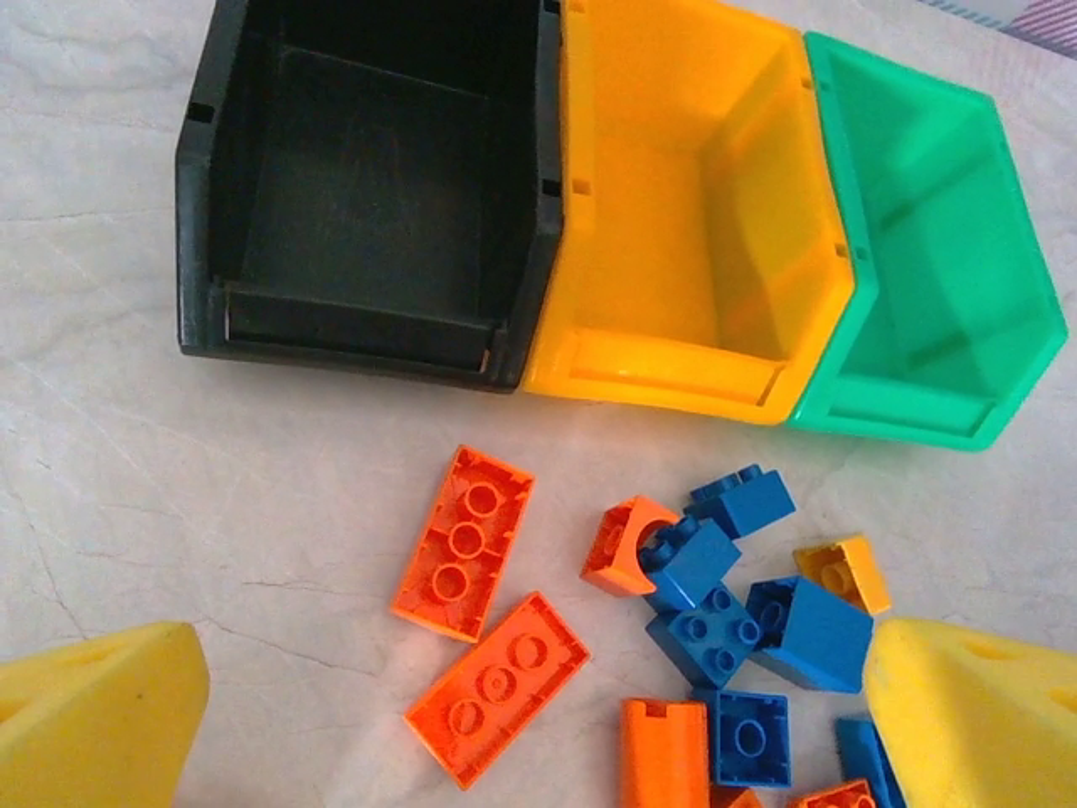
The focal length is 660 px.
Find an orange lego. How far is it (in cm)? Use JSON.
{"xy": [450, 581], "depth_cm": 23.8}
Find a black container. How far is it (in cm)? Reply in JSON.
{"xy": [367, 155], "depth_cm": 29.9}
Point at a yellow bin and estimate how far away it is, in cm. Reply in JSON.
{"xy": [700, 285], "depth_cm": 33.5}
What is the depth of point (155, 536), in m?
0.226
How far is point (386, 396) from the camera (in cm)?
26.8
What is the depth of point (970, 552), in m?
0.337
